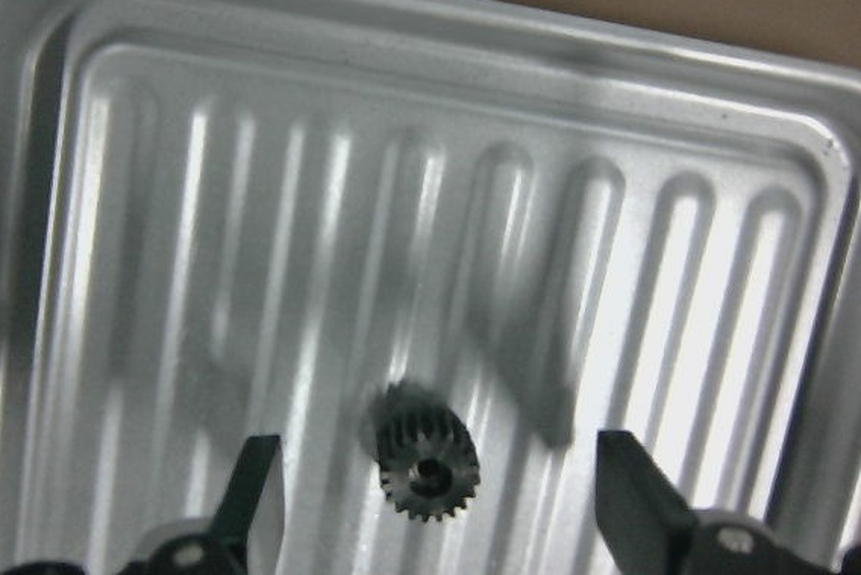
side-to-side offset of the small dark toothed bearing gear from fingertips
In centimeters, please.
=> 0.3 cm left
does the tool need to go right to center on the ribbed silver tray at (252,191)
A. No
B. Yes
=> A
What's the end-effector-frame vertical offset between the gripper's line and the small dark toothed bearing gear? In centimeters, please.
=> 0.8 cm up
